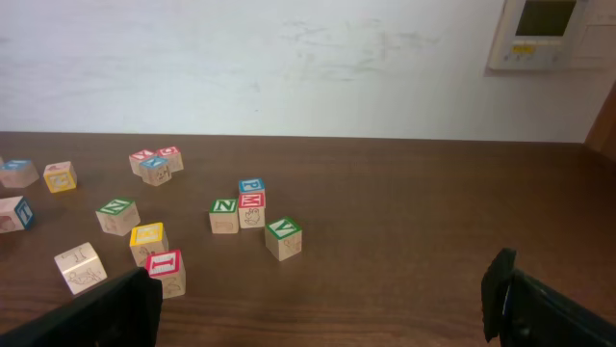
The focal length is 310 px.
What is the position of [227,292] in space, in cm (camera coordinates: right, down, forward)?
(-7.4, 11.4, 29.8)

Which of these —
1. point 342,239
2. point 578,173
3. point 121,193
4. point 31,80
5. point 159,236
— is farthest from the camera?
point 31,80

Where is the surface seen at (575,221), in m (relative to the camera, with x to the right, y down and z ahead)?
(0.358, 0.064, 0.410)

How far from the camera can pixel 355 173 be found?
50.5 centimetres

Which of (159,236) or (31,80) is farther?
(31,80)

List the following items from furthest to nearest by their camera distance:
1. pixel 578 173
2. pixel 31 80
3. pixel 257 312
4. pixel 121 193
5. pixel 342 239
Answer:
pixel 31 80, pixel 578 173, pixel 121 193, pixel 342 239, pixel 257 312

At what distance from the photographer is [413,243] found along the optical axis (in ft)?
1.193

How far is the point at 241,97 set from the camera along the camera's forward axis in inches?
23.36

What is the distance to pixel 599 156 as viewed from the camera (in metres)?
0.587

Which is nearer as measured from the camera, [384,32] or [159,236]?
[159,236]

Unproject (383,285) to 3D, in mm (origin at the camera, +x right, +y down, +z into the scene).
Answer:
(78, 112, 308)

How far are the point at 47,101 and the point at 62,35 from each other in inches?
5.45

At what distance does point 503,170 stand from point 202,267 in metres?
0.504

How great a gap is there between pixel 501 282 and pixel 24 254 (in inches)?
17.35

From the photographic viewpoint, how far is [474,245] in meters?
0.363

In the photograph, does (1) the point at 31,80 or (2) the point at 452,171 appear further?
(1) the point at 31,80

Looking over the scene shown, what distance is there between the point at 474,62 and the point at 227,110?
46.8cm

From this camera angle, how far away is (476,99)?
0.602 m

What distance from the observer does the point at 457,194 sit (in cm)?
46.0

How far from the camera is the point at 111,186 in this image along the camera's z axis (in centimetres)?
45.8

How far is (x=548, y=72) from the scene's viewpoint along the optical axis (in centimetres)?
57.8

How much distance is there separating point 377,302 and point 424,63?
17.64 inches

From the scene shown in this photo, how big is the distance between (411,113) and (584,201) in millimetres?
302
